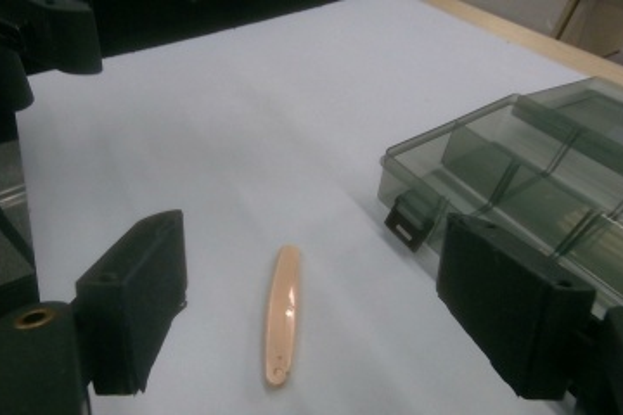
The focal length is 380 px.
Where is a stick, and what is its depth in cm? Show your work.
Position in the image: (281, 313)
Endpoints: (275, 386), (287, 245)
Apparent span = √((287 − 275)² + (386 − 245)²) = 142 px
Physical span ≈ 8.0 cm
Distance from the camera = focal length × physical span / apparent span = 380 × 8.0 / 142 = 21.4 cm
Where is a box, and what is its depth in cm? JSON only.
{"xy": [518, 182], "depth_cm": 25.1}
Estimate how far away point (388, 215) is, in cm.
25.4
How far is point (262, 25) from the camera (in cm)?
46.8
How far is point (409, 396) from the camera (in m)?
0.178
